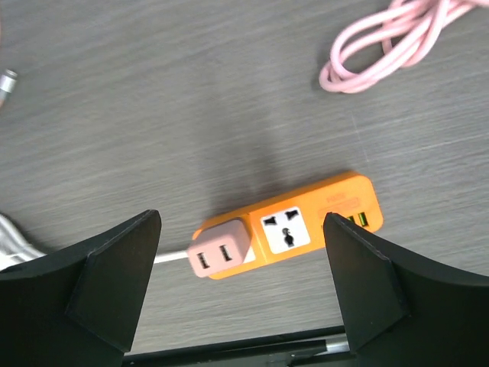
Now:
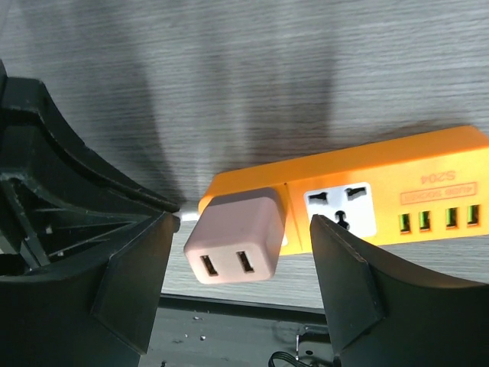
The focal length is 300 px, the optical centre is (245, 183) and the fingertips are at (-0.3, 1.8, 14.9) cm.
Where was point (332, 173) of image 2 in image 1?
[276, 203]
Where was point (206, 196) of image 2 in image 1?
[198, 229]
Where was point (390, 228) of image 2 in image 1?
[317, 236]
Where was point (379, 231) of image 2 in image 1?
[311, 239]
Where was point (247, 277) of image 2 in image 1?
[228, 265]
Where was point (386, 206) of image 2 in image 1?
[311, 220]
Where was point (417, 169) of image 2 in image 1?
[323, 193]
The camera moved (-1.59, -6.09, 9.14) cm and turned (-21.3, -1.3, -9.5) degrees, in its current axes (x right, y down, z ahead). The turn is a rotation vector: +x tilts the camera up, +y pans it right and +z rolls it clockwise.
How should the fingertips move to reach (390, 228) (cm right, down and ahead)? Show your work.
Match in image 1: (317, 236)
Lens distortion: small
Without the rotation = (317, 236) rotated by (21.3, 1.3, 9.5) degrees = (324, 136)
Parallax in y = 136 - 228 = -92 px
Pixels from centre = 136 - 183 = -47 px
Depth = (focal length * move down - pixels from centre * move ahead) / parallax = (300 * (-6.09) - (-47) * 9.14) / (-92) = (-1827 - (-429.58)) / (-92) = -1397.42 / (-92) = 15.2 cm
Right of the camera = (x - centre x) * depth / focal length = (390 - 245) * 15.2 / 300 = 7.3 cm
Down from the camera = (y - centre y) * depth / focal length = (228 - 183) * 15.2 / 300 = 2.3 cm
From the fingertips = (right, down, depth) - fingertips = (7.3, 2.3, 15.2) - (-0.3, 1.8, 14.9) = (7.6, 0.5, 0.3) cm
Between the fingers? no
